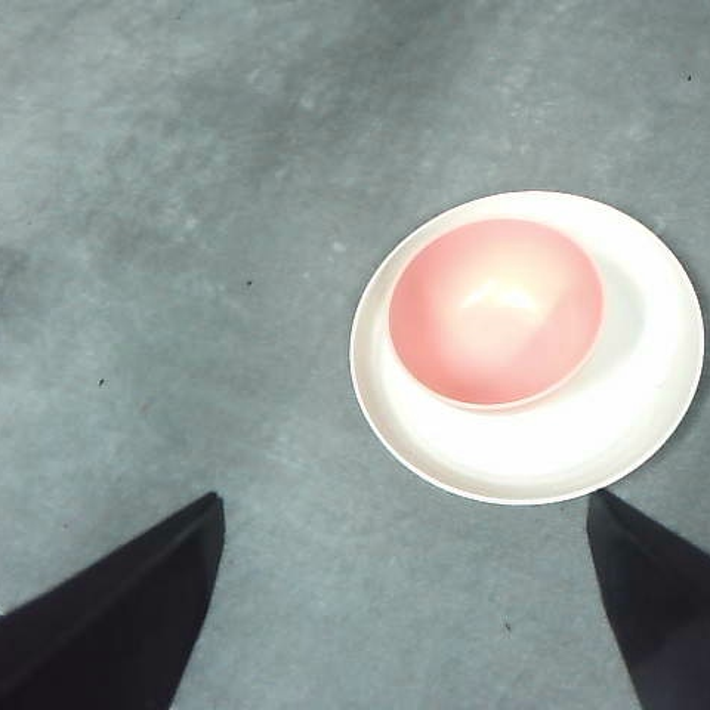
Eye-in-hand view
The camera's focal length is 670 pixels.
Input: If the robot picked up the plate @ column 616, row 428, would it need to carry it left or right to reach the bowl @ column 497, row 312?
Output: left
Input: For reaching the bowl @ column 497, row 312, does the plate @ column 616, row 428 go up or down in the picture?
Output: up
